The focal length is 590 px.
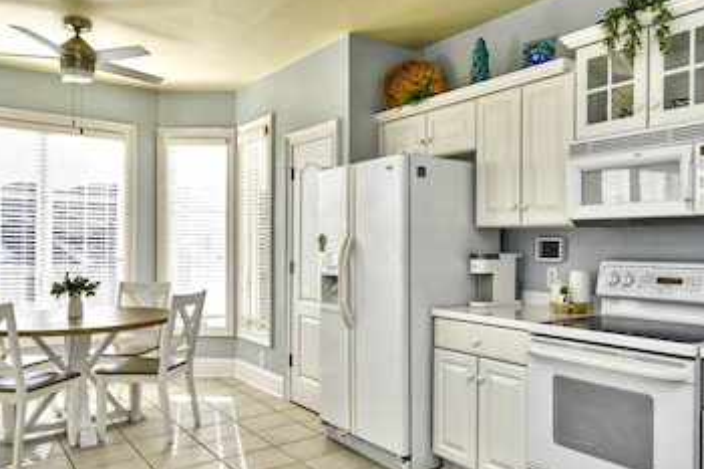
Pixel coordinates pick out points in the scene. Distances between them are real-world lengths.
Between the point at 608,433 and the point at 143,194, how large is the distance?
4.91 meters

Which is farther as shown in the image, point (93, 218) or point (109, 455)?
point (93, 218)

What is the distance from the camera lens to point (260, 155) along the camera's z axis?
5.45 m

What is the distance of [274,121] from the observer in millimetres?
5226

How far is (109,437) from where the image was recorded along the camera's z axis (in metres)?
4.12

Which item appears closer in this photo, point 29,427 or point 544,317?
point 544,317

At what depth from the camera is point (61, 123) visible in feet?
18.4

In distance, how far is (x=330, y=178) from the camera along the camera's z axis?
149 inches

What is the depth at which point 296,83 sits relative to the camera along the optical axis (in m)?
4.91

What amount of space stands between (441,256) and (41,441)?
2.86m

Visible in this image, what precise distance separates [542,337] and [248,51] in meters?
3.28

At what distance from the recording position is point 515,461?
270cm

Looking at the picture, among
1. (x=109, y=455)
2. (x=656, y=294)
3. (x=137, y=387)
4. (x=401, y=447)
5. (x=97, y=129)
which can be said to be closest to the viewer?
(x=656, y=294)

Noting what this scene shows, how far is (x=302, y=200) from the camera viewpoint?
463cm

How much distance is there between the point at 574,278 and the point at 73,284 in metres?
3.25

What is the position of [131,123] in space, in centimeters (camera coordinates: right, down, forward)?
(-201, -103, 591)

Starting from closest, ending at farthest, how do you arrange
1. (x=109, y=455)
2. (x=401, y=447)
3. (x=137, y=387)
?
(x=401, y=447) < (x=109, y=455) < (x=137, y=387)

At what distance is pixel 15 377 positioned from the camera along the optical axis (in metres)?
3.58

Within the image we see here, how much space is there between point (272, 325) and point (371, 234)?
2071 mm

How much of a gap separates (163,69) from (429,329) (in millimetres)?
3424

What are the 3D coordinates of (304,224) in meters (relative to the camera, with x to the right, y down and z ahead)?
(-0.33, -0.07, 4.60)

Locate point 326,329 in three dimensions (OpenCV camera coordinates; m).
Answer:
(-0.14, 0.61, 3.84)
